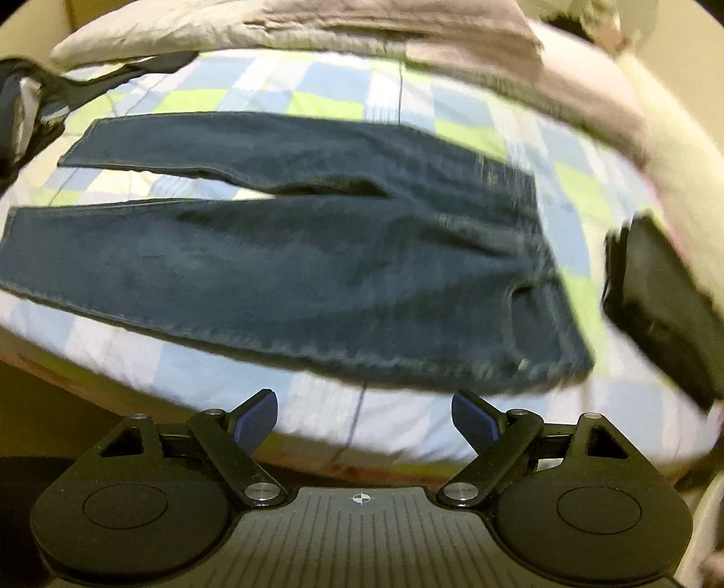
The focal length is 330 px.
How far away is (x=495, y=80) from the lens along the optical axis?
2.153ft

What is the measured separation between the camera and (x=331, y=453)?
0.318 meters

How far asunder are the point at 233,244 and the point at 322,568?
38.0 centimetres

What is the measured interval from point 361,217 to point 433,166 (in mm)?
189

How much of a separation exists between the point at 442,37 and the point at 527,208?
1.762ft

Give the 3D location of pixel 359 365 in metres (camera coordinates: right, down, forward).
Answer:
(0.003, 0.049, 0.331)

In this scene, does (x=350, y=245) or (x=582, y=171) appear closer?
(x=350, y=245)

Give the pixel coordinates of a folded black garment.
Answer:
(660, 308)

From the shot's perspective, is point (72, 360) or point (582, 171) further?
point (582, 171)

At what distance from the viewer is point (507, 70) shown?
618 mm

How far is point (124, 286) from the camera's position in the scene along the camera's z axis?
12.97 inches

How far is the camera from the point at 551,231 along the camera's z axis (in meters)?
0.483

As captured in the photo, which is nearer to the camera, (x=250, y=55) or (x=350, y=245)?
(x=350, y=245)

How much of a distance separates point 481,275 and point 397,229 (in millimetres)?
116

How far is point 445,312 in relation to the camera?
0.366 metres

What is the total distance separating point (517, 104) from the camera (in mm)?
687

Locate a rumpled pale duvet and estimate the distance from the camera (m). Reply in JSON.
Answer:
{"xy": [362, 27], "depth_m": 0.621}

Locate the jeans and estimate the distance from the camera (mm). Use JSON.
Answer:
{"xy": [316, 271], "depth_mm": 367}

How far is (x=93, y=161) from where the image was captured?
16.48 inches

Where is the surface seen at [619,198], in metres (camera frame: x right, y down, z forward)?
(0.622, -0.277, 0.589)
